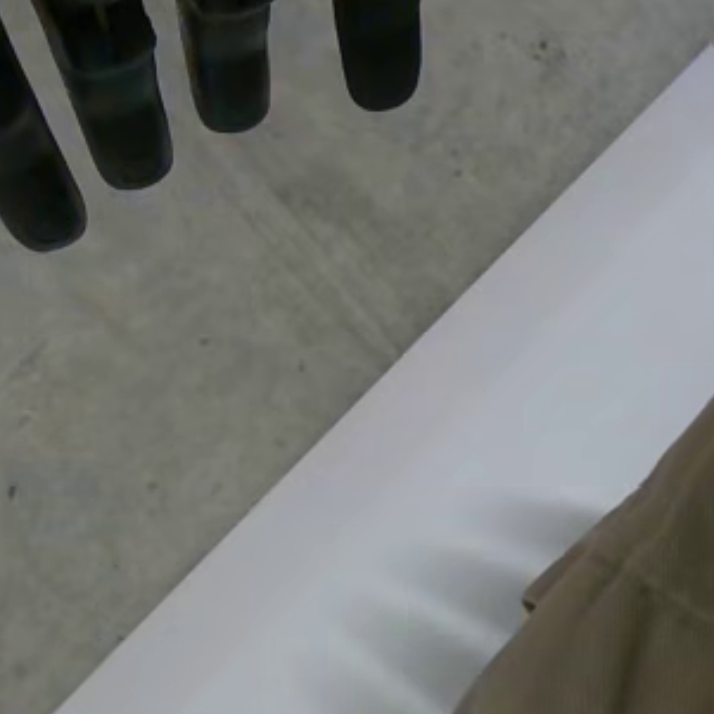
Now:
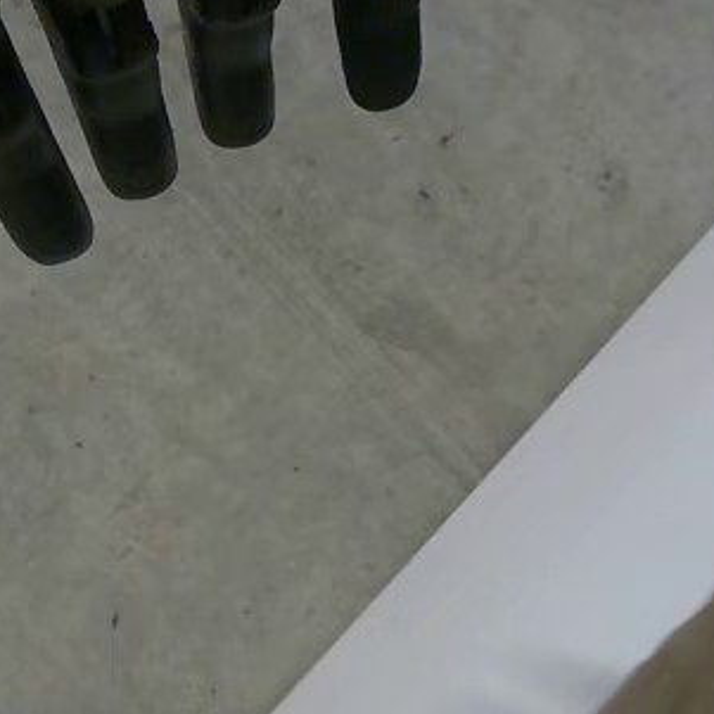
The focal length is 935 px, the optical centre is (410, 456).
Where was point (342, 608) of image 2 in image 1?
[251, 485]
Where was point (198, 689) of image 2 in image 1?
[99, 562]
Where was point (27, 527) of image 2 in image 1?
out of view
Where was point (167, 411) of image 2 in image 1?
[66, 276]
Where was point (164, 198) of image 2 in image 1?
hidden
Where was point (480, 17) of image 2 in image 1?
out of view
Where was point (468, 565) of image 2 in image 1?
[371, 441]
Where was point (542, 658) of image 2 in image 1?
[419, 526]
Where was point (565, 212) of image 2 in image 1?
[497, 81]
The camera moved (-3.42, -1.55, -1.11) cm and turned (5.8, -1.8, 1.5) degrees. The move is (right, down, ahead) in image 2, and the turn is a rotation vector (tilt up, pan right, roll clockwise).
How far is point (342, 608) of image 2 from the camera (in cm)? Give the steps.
In image 1: (251, 485)
Lens distortion: small
Without the rotation = (251, 485) rotated by (-5.8, 1.8, -1.5) degrees = (282, 584)
Shift in x = 282 - 342 = -60 px
Pixels from centre = 282 - 410 = -128 px
Depth = (focal length · move right - pixels from centre · move ahead) / shift = (935 · (-3.42) - (-128) · (-1.11)) / (-60) = (-3197.7 - 142.08) / (-60) = -3339.78 / (-60) = 55.7 cm
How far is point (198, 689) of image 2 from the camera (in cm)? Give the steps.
In image 1: (99, 562)
Lens distortion: small
Without the rotation = (99, 562) rotated by (-5.8, 1.8, -1.5) degrees = (130, 666)
Shift in x = 130 - 198 = -68 px
Pixels from centre = 130 - 410 = -280 px
Depth = (focal length · move right - pixels from centre · move ahead) / shift = (935 · (-3.42) - (-280) · (-1.11)) / (-68) = (-3197.7 - 310.8) / (-68) = -3508.5 / (-68) = 51.6 cm
